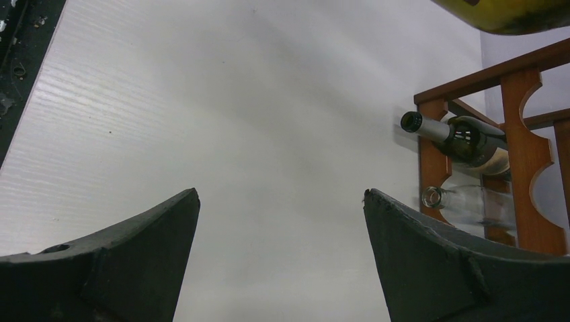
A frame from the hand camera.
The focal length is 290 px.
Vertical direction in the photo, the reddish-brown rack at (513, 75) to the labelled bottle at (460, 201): down.
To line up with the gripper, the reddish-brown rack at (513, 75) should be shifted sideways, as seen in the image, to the left.
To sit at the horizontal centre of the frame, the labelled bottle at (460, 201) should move left.
